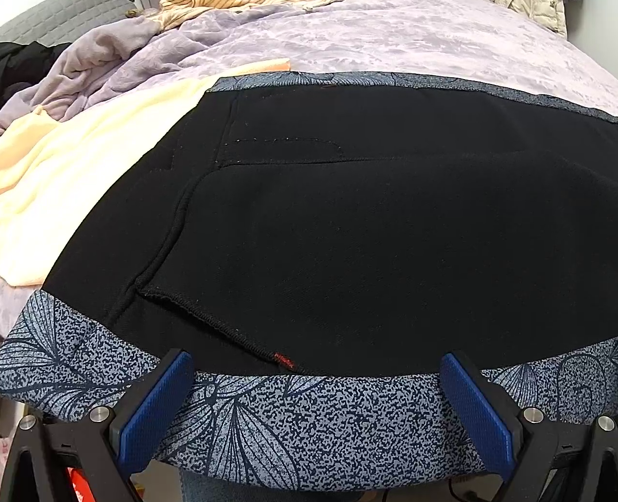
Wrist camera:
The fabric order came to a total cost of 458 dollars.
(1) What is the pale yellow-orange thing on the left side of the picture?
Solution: A piece of cloth
(2) Which is closer: point 352,151, the point located at 265,428?
Solution: The point located at 265,428
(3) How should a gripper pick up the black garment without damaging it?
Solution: Pinch an edge gently and lift slowly
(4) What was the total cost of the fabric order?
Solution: The fabric order cost 458 dollars.
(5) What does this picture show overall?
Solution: A gripper with two blue-padded fingers is over a black garment with patterned blue-grey trim, spread out on a bed with other fabrics.
